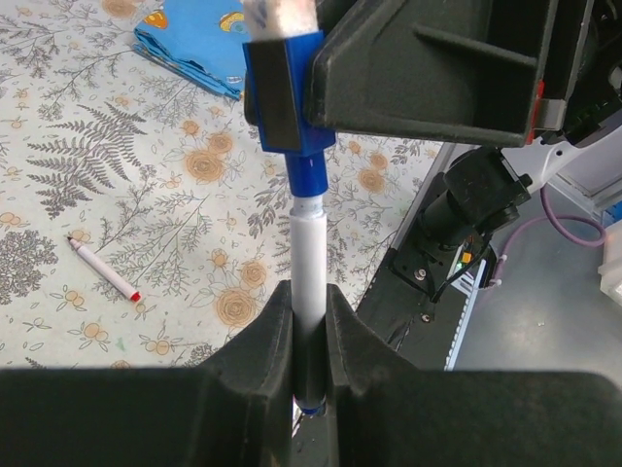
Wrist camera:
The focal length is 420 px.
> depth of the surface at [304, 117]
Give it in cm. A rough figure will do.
~8 cm
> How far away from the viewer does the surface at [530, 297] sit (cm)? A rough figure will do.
~56 cm
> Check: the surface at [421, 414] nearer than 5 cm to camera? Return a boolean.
True
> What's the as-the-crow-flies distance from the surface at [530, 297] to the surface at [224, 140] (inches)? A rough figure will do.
~18 in
